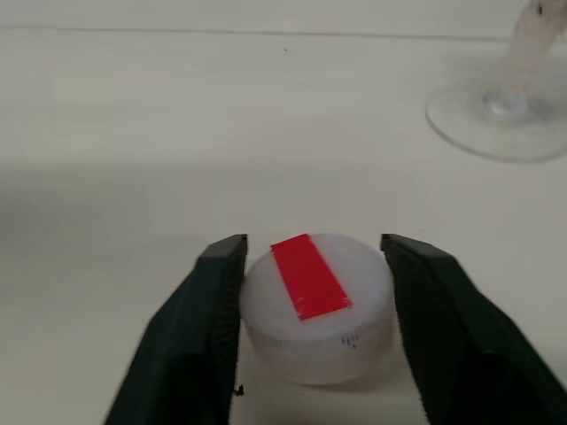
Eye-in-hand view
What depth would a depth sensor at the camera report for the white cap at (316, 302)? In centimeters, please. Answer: Looks like 8.0 centimeters.
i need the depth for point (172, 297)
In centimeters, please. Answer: The depth is 7.0 centimeters.
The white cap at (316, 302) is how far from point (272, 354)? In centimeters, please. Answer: Best guess: 1.6 centimeters.
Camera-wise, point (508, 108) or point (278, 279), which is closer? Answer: Point (278, 279) is nearer.
